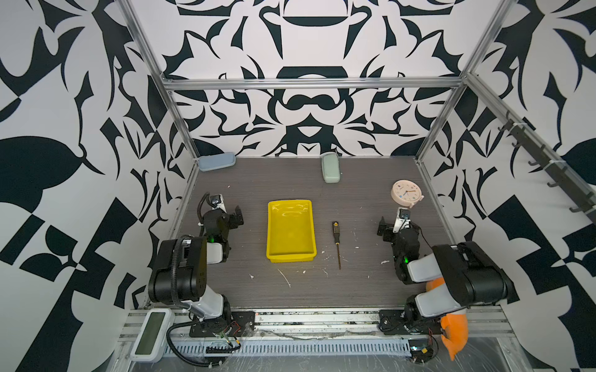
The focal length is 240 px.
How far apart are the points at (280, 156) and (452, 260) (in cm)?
93.8
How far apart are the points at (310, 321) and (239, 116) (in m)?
0.884
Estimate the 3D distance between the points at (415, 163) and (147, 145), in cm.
123.3
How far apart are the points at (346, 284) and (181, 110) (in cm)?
101.1
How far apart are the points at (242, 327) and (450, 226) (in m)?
0.932
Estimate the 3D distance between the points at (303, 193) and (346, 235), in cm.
27.6
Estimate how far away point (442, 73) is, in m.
0.946
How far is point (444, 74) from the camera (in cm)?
94.6
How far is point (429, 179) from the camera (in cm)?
120.5
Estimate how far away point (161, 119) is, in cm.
98.4
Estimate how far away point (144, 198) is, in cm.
87.4
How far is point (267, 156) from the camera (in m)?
1.277
